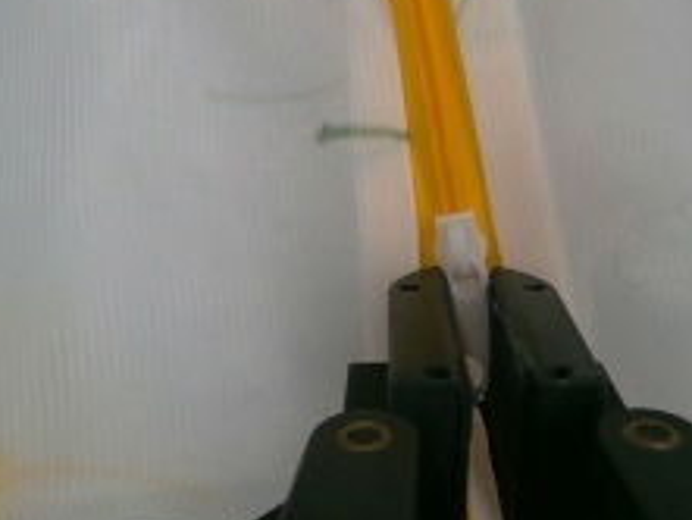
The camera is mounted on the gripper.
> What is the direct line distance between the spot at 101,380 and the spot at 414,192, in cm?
Approx. 5.9 cm.
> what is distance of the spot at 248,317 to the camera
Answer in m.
Approx. 0.109 m.
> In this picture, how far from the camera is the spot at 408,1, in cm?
Approx. 14.2 cm.
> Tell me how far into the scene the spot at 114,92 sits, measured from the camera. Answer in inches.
Approx. 5.3 in.
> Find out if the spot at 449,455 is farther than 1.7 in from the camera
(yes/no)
Yes.
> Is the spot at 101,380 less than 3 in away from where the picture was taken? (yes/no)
No.
